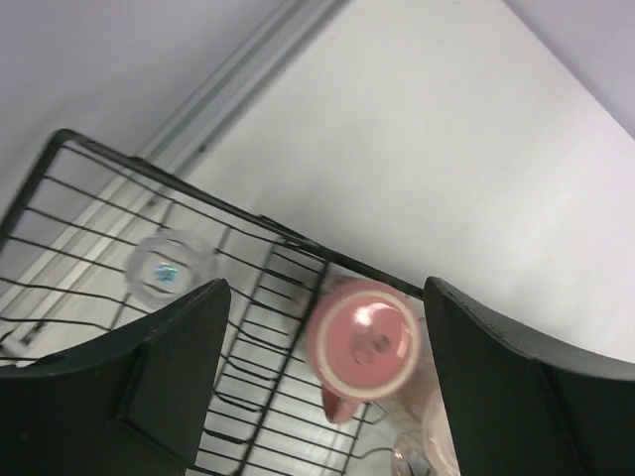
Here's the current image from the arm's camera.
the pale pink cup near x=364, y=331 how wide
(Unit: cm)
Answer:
8.2 cm
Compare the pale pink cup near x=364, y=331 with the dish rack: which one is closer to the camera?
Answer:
The pale pink cup
